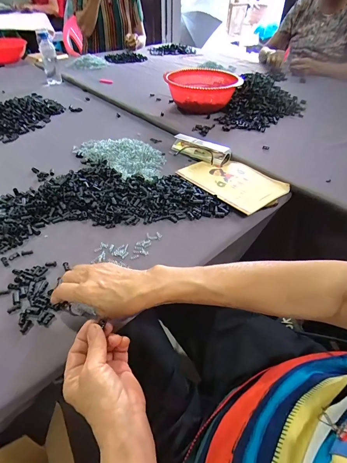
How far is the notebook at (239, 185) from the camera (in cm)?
58.9
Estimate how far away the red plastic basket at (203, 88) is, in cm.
87.7
